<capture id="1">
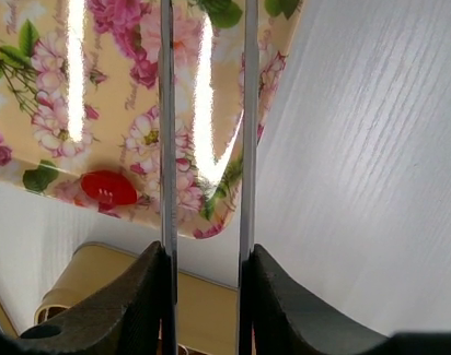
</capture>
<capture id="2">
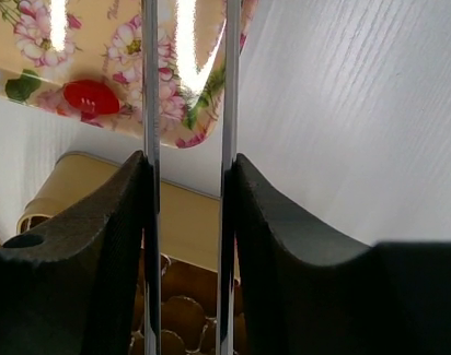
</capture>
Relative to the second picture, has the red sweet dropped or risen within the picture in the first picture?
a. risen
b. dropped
b.
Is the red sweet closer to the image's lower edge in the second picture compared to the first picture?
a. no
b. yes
a.
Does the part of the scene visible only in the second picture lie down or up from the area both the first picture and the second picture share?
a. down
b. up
a.
